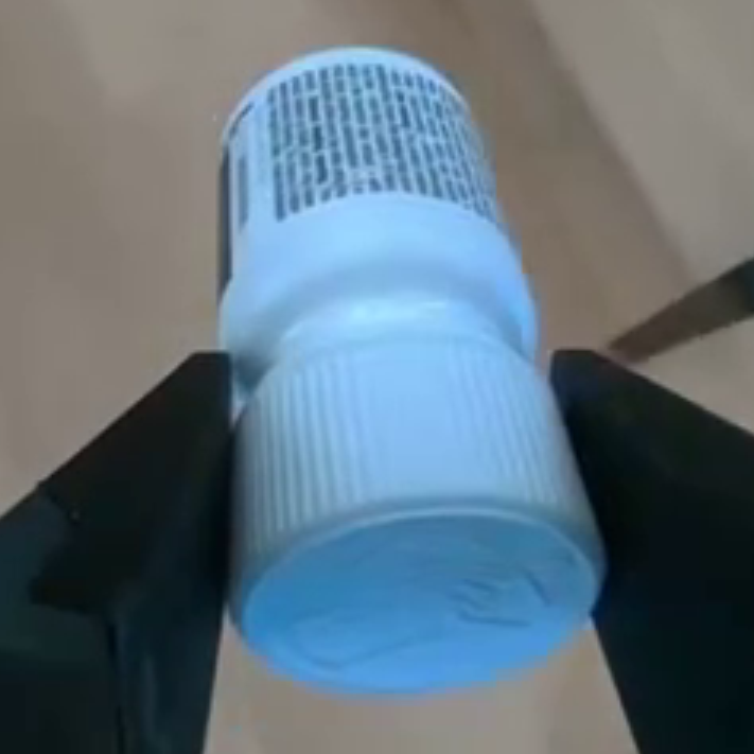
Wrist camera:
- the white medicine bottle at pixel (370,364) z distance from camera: 87 millimetres
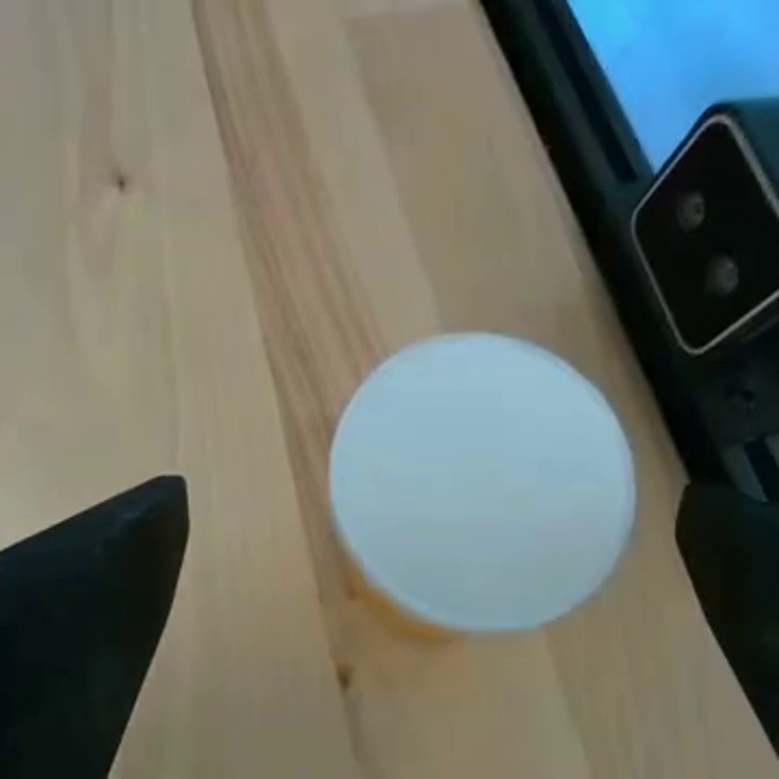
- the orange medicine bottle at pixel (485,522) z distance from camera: 107 millimetres
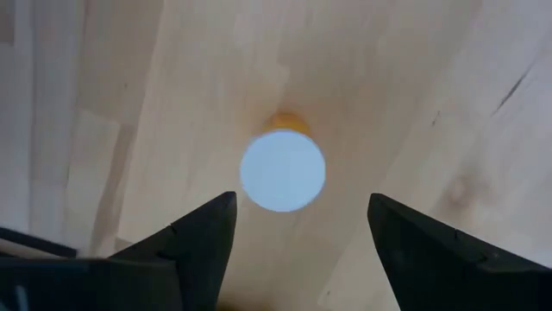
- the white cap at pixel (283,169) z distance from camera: 144 millimetres
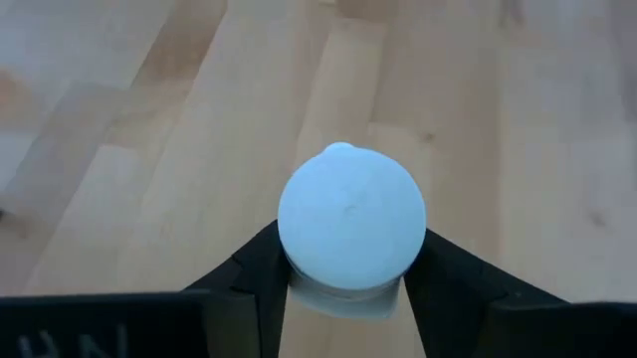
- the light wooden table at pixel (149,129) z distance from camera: 239 millimetres
